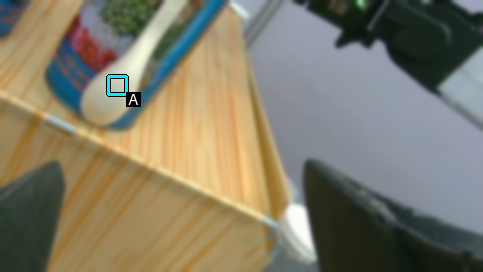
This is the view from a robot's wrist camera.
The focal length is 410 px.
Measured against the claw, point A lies left.
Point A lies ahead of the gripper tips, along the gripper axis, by 6.3 cm.
